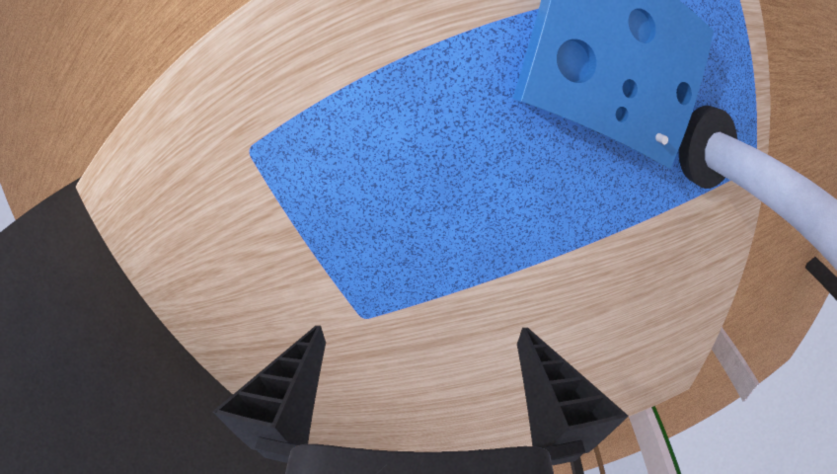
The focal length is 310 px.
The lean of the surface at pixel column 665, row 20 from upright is 90 degrees.
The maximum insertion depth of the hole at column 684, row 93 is 2 cm.
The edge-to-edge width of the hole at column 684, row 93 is 2 cm.
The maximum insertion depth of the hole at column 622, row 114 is 1 cm.
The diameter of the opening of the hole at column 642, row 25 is 3 cm.
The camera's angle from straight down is 31 degrees.
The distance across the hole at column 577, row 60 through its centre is 3 cm.
